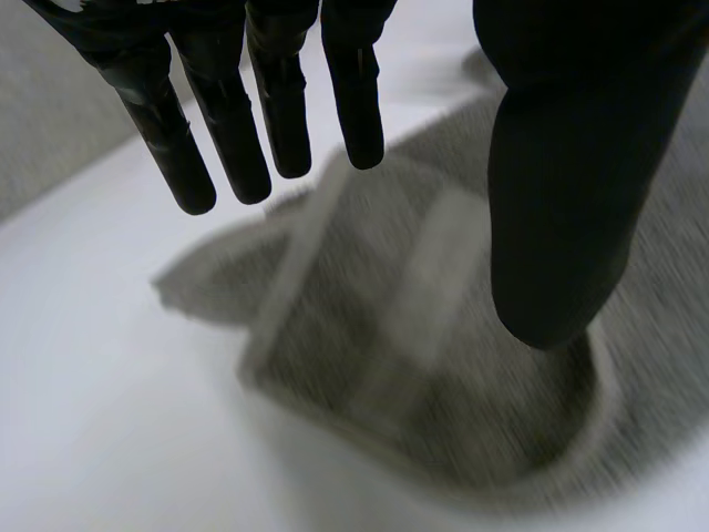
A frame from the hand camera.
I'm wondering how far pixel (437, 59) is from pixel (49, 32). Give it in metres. About 0.534 m
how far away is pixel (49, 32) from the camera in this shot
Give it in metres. About 0.599 m
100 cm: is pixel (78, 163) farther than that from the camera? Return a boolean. False
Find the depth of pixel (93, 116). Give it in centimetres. About 66.1 cm
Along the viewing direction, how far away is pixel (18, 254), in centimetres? About 50.5 cm
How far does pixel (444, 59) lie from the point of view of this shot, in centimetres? About 53.8 cm
